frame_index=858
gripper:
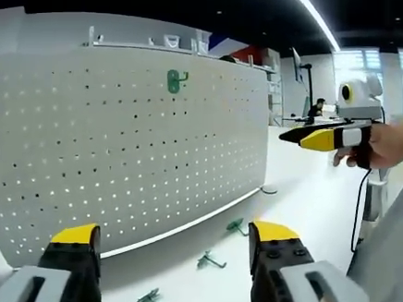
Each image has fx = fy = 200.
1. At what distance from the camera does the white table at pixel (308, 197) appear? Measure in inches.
21
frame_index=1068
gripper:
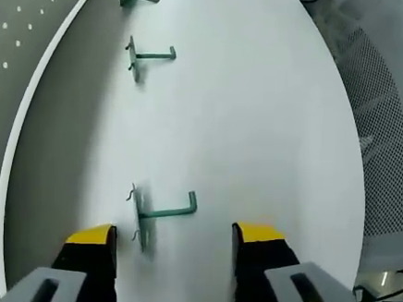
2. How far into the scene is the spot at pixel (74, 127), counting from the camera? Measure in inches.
5
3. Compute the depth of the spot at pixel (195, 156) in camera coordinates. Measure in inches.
6
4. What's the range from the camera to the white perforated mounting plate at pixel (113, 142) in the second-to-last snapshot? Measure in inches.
11
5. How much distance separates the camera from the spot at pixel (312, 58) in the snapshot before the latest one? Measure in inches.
185
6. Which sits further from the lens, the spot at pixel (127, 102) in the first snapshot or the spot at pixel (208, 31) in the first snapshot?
spot at pixel (208, 31) in the first snapshot
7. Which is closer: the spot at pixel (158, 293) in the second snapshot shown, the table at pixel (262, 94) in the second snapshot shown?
spot at pixel (158, 293) in the second snapshot shown
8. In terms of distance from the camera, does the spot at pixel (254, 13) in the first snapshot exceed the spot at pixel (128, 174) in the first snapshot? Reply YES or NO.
YES.
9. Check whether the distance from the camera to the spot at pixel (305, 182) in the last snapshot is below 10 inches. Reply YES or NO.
YES.
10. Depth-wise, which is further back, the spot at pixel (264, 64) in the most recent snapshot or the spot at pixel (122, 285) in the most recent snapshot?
spot at pixel (264, 64) in the most recent snapshot
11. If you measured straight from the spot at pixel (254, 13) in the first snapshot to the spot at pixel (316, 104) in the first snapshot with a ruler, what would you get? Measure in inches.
102
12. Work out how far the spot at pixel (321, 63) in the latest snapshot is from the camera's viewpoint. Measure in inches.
8
